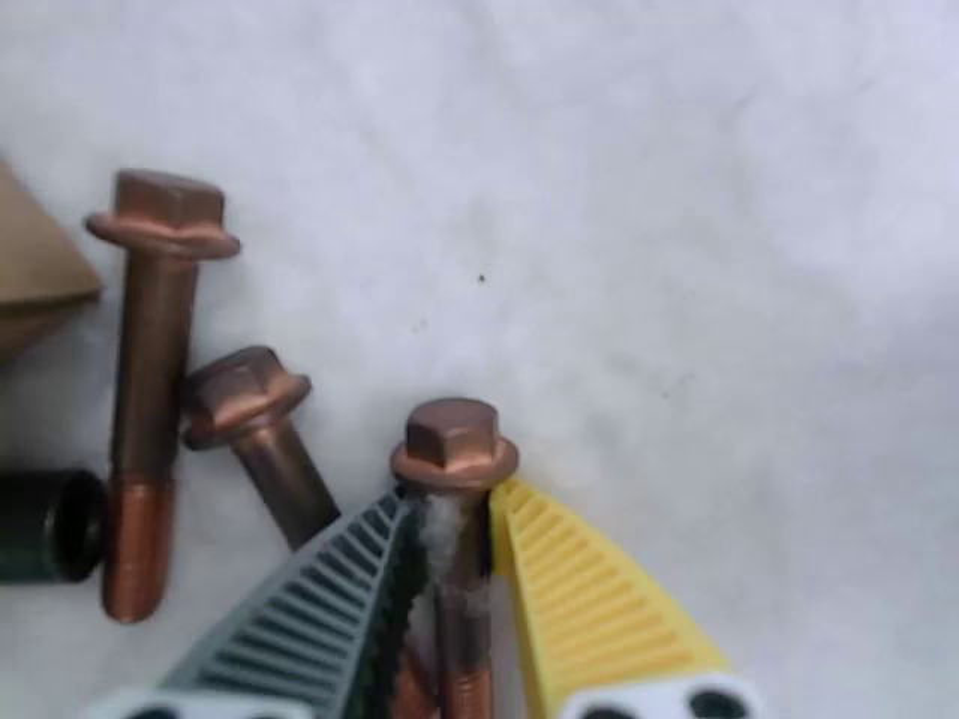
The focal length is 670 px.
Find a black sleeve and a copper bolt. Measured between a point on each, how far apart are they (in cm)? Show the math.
Black sleeve: at (44, 525), depth ≈ 10.9 cm
Copper bolt: at (451, 444), depth ≈ 10.6 cm
Offset across the image ≈ 6.7 cm
Depth offset = 10.9 - 10.6 = 0.3 cm
Straight-line distance = √(offset across the image² + depth offset²) = √(6.7² + 0.3²) = 6.7 cm
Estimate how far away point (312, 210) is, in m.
0.116
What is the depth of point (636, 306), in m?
0.122
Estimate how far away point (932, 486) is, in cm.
13.4
